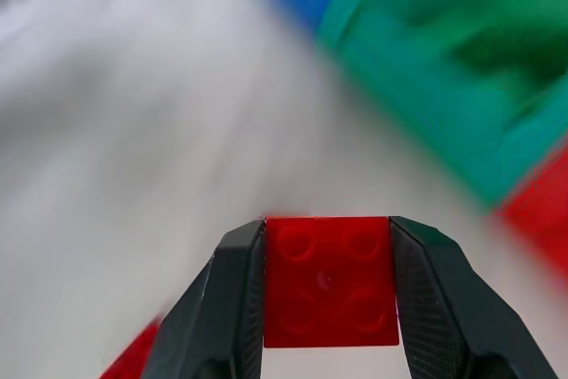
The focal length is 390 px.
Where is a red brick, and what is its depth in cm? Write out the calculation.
Pixel: (332, 281)
Edge pixels: (329, 217), (331, 346)
Span in pixels = sqrt((331 - 329)**2 + (346 - 217)**2) = 129 px
Actual span ~ 3.0 cm
Distance from the camera = focal length * actual span / span in pixels = 390 * 3.0 / 129 = 9.1 cm
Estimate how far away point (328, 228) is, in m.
0.093
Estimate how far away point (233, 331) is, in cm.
5.9
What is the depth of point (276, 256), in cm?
9.1
